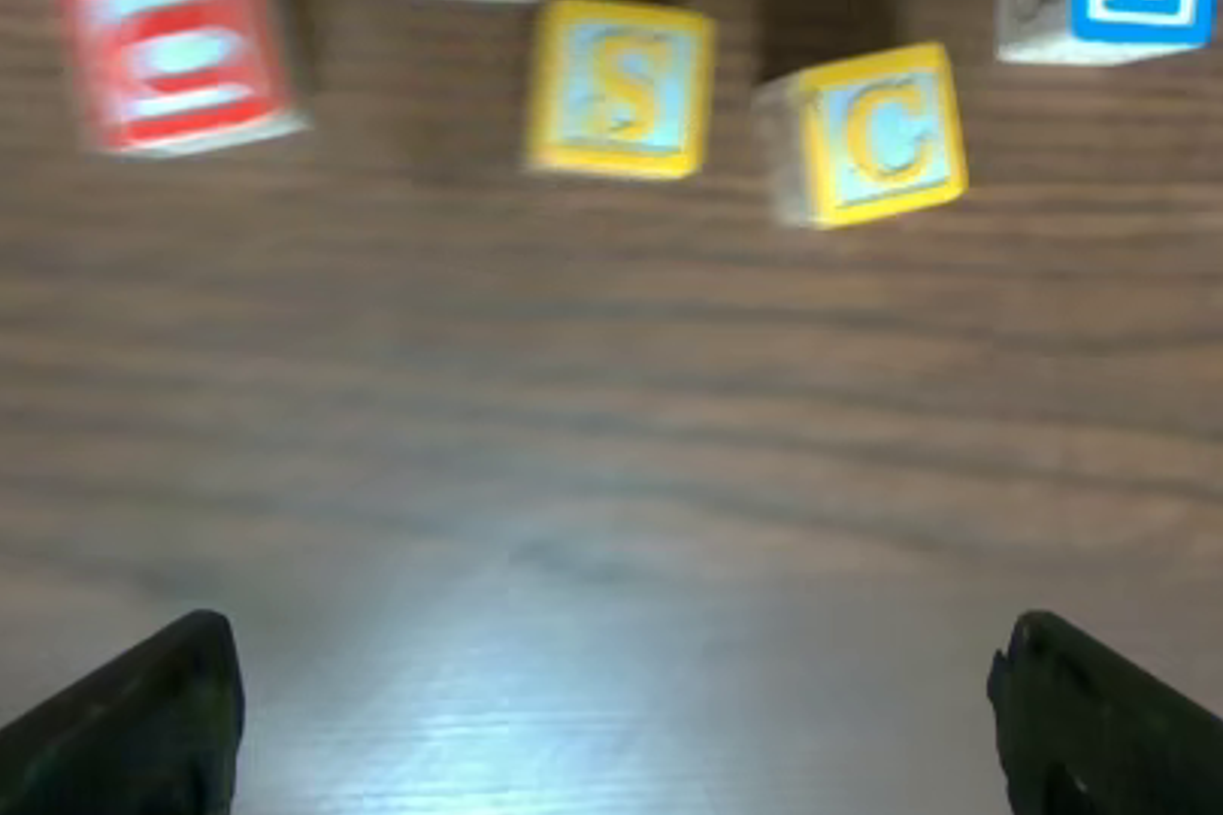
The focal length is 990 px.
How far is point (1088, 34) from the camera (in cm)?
18.9
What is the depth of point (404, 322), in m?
0.21
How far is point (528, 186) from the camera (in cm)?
21.0
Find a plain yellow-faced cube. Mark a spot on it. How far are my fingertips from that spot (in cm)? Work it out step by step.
Where the fingertips would meet: at (602, 670), depth ≈ 9.5 cm
Plain yellow-faced cube: at (622, 89), depth ≈ 18.0 cm
Forward = object depth - fingertip depth = 18.0 - 9.5 = 8.5 cm
Right of the fingertips ≈ 0.3 cm
Down from the fingertips ≈ -7.6 cm
Straight-line distance = √(forward² + right² + down²) = √(8.5² + 0.3² + (-7.6)²) = 11.4 cm
